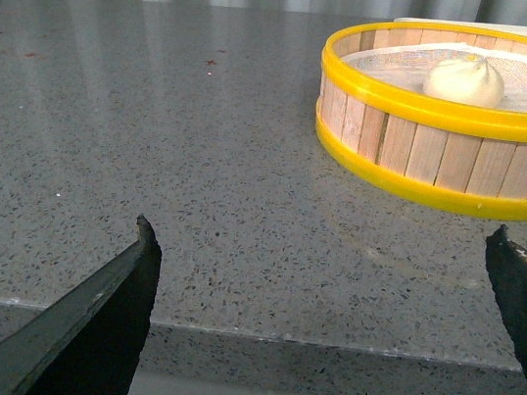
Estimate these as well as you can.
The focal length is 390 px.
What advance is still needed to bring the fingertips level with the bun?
8 inches
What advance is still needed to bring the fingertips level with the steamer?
4 inches
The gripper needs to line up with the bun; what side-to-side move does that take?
Right 5 inches
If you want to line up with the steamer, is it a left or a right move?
Right
